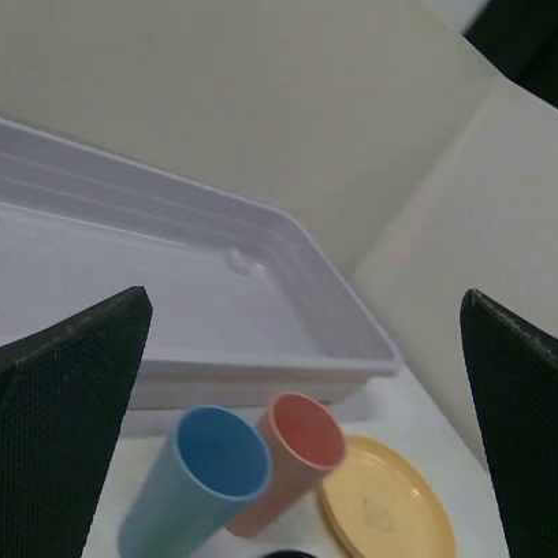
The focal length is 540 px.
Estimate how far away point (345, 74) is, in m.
0.885
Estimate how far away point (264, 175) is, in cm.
93.8
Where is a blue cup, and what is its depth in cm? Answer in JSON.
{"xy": [211, 469], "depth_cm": 46.3}
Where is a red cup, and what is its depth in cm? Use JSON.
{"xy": [302, 435], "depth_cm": 54.2}
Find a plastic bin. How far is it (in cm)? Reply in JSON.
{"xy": [41, 223], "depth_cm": 70.8}
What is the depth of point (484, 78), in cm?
104.0
